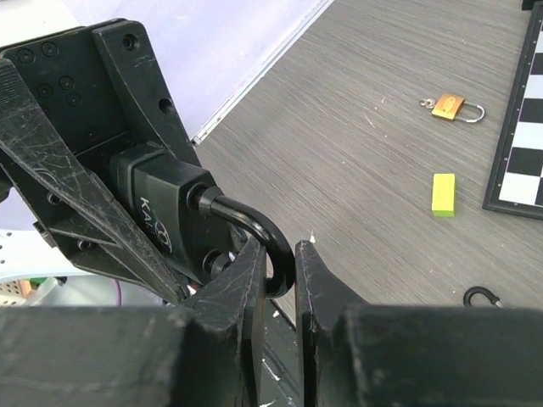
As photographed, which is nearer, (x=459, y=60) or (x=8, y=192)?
(x=8, y=192)

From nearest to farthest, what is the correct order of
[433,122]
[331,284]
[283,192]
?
1. [331,284]
2. [433,122]
3. [283,192]

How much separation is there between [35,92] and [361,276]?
1.346ft

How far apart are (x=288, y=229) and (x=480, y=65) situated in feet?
1.200

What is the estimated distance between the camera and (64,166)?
0.153 m

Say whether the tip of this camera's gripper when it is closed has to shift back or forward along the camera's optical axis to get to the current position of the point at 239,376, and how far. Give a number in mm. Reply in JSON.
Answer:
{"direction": "back", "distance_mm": 87}

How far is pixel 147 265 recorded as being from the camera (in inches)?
6.10

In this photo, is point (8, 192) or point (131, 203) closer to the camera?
point (131, 203)

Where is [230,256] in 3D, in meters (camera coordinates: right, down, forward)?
(-0.018, 0.024, 0.167)

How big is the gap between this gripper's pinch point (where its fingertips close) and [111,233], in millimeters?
71

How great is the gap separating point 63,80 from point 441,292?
1.393 feet

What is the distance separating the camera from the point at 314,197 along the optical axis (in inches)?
21.81

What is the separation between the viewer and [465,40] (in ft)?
1.759

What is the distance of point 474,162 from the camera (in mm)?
463

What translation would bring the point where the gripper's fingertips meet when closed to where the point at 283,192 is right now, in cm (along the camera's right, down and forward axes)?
(1.7, -3.5, 43.4)

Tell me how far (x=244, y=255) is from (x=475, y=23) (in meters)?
0.601

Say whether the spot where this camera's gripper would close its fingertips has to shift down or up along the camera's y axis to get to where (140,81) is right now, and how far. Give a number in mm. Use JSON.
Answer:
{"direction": "up", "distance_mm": 75}

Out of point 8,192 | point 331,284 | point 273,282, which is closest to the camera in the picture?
point 331,284

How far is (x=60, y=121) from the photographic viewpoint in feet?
0.562

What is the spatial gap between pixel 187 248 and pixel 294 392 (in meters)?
0.379

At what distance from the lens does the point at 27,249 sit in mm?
434

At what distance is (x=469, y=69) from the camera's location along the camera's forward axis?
0.515 meters

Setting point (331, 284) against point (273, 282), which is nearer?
point (331, 284)

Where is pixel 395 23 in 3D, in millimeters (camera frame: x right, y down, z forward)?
(211, -305, 609)

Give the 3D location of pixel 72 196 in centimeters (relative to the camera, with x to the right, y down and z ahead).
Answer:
(-8.0, -0.3, 15.1)

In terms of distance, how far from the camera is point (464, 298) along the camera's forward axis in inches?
16.10

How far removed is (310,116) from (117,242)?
0.504 m
